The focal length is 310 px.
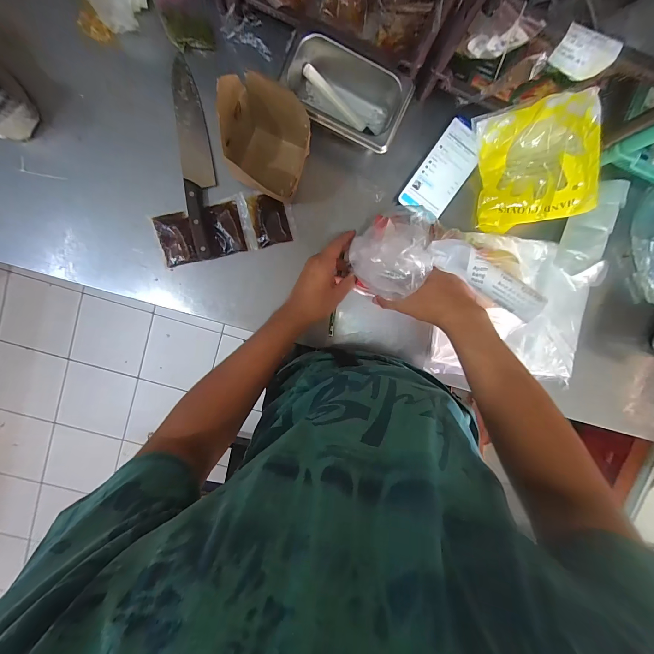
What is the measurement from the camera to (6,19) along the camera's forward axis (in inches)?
17.09

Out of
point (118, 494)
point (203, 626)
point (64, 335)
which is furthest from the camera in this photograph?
point (64, 335)

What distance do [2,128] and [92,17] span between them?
0.201 metres

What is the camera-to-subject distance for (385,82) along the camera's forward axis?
0.457 m

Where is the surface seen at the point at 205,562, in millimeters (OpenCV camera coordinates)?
(-65, 127, 166)

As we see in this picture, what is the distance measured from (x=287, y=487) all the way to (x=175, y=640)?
3.75 inches

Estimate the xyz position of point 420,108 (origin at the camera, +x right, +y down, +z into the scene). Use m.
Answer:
(0.150, -0.351, 0.493)

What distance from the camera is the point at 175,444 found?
0.318 metres

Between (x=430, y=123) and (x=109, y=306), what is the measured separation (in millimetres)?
1459

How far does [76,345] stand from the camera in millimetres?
1421

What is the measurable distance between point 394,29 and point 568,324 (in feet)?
1.722

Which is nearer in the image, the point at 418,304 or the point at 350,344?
the point at 418,304

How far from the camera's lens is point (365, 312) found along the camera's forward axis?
523mm

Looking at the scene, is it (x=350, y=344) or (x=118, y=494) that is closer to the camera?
(x=118, y=494)

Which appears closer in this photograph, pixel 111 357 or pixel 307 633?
pixel 307 633

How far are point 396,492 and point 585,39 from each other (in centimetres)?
47.6

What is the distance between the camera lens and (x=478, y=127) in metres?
0.451

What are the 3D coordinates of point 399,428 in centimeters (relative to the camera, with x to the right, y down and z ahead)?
(7.0, 9.7, 29.4)

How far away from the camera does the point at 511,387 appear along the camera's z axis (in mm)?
326

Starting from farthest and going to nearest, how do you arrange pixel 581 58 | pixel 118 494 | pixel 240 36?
pixel 240 36, pixel 581 58, pixel 118 494

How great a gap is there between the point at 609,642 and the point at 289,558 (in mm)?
173

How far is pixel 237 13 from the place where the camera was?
1.448ft

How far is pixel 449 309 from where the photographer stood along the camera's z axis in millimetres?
369
